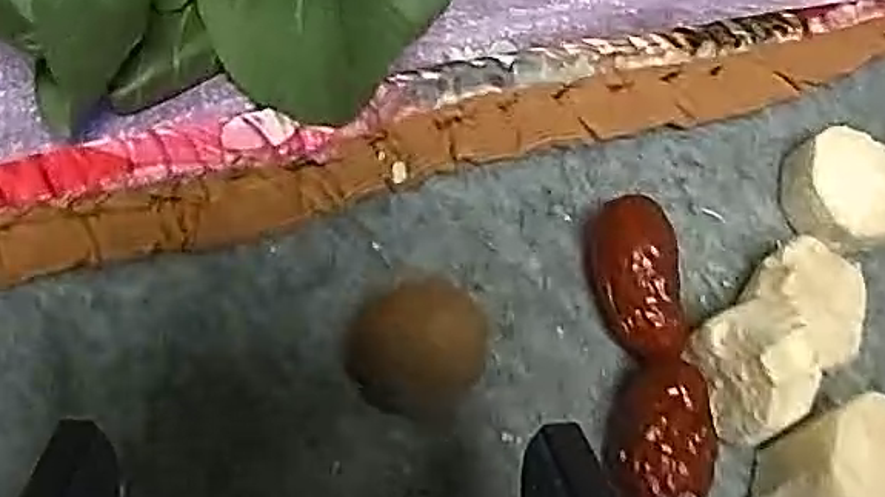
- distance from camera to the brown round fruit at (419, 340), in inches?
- About 5.7 inches.
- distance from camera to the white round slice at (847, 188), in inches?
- About 6.8 inches.
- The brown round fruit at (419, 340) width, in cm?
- About 2.4 centimeters.
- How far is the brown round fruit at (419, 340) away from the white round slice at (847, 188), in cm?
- About 10.0 centimeters.
